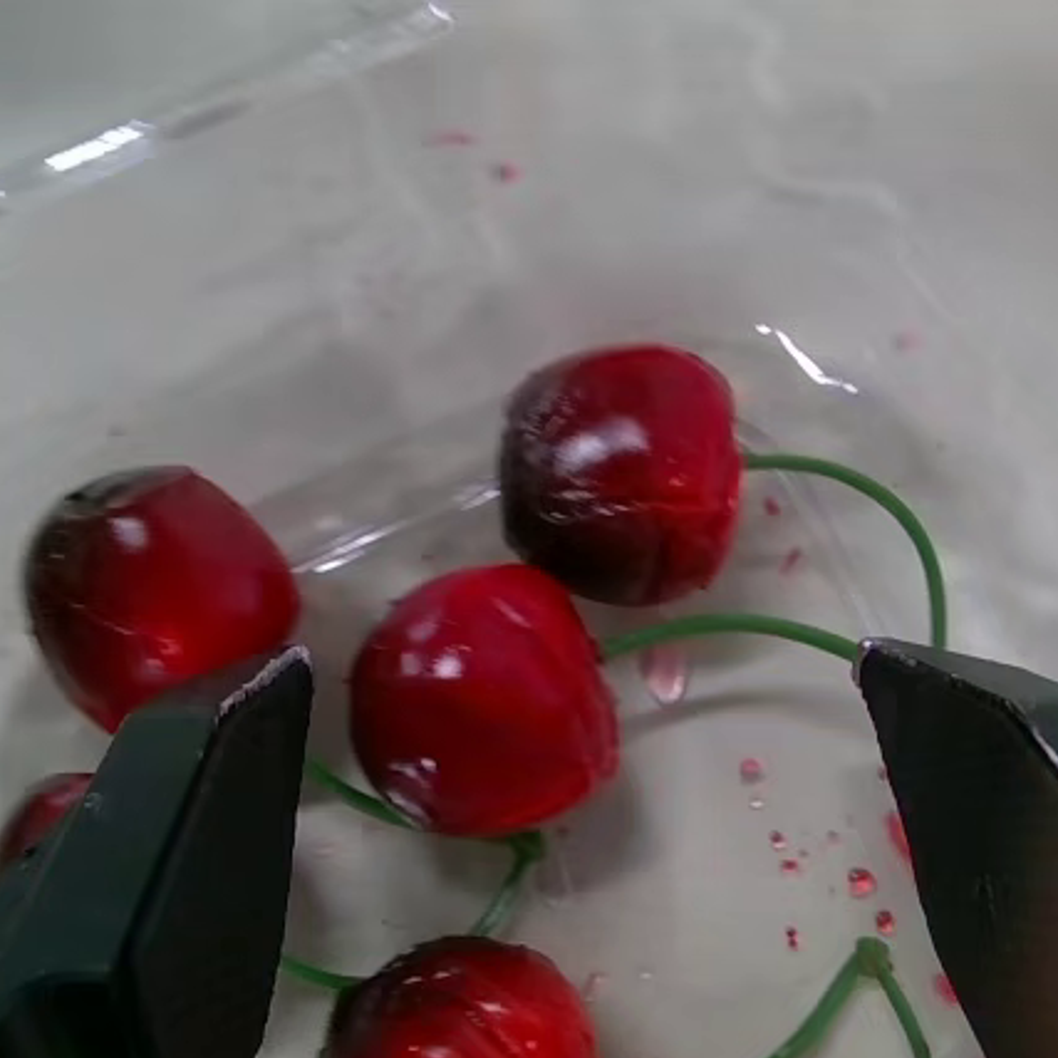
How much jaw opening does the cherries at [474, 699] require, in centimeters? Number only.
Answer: 2.9
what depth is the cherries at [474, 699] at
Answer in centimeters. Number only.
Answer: 10.1
